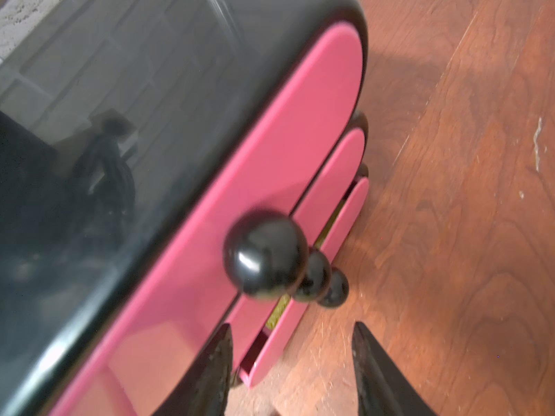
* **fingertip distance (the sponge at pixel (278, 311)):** 0.074 m
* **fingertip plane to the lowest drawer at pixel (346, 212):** 0.099 m
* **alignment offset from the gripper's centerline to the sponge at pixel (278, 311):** left 0.011 m; down 0.050 m
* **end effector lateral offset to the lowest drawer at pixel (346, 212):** right 0.040 m
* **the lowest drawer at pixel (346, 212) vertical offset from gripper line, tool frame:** up 0.001 m
